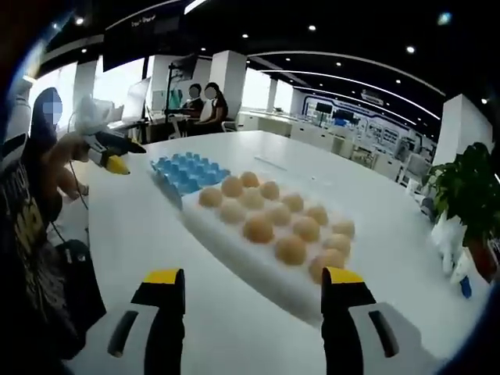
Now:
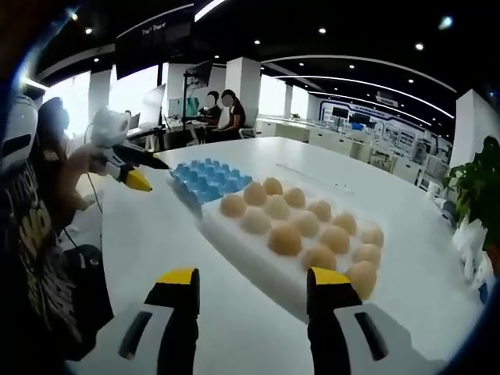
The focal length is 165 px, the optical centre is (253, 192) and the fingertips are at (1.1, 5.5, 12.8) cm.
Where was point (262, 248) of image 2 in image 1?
[236, 237]
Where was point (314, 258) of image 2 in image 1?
[286, 246]
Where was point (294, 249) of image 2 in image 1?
[266, 237]
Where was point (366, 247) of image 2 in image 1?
[336, 236]
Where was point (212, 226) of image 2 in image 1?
[190, 217]
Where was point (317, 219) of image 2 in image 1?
[289, 210]
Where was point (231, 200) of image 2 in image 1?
[209, 192]
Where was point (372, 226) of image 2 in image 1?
[344, 217]
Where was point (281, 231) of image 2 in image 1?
[255, 221]
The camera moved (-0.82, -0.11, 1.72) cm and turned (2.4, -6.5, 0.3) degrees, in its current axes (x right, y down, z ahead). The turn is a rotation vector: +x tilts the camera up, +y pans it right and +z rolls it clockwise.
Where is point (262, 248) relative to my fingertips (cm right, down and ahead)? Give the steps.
Match in image 1: (236, 237)
Lens distortion: small
Without the rotation = (236, 237) rotated by (-2.4, 6.5, -0.3) degrees = (255, 244)
Shift in x = 255 - 262 = -7 px, too small to triangulate
Estimated depth ≈ 19.2 cm
Right of the camera ≈ 1.1 cm
Down from the camera ≈ 6.8 cm
Offset = (right, down, depth) - fingertips = (1.1, 6.8, 19.2) - (1.1, 5.5, 12.8) = (0.0, 1.3, 6.4) cm
Would the fingertips close on that exact spot? no
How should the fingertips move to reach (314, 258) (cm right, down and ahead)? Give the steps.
Match in image 1: (286, 246)
Lens distortion: too large to triangulate
Estimated depth ≈ 16.1 cm
Right of the camera ≈ 6.7 cm
Down from the camera ≈ 7.2 cm
Offset = (right, down, depth) - fingertips = (6.7, 7.2, 16.1) - (1.1, 5.5, 12.8) = (5.6, 1.7, 3.3) cm
Would the fingertips close on that exact spot? no
